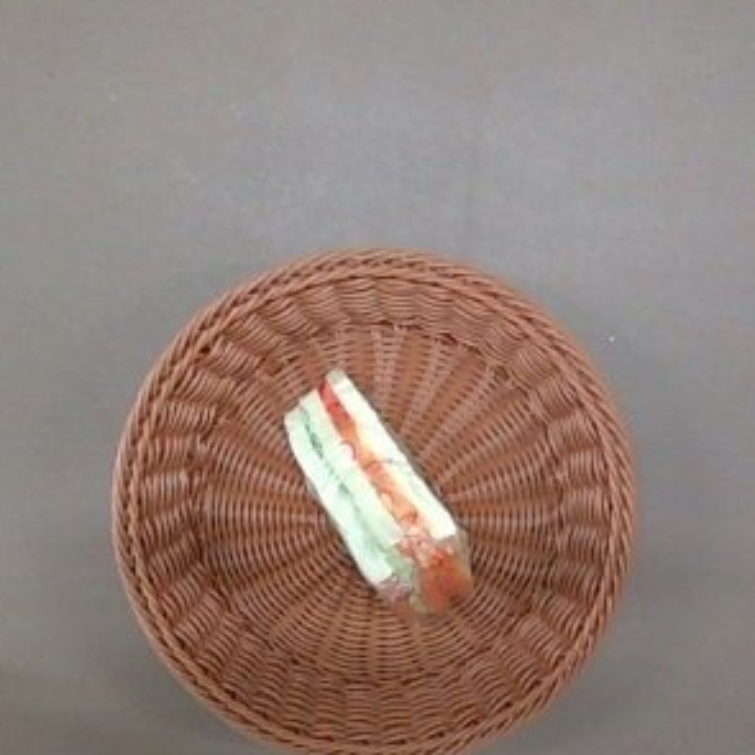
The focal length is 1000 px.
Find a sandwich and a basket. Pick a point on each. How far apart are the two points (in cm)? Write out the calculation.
Sandwich: at (377, 500), depth: about 50.5 cm
Basket: at (185, 610), depth: about 58.6 cm
Offset across the image: about 13.3 cm
Depth offset = 58.6 - 50.5 = 8.1 cm
Straight-line distance = sqrt(offset across the image^2 + depth offset^2) = sqrt(13.3^2 + 8.1^2) = 15.6 cm
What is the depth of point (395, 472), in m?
0.510
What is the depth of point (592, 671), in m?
0.627
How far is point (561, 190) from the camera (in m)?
0.576
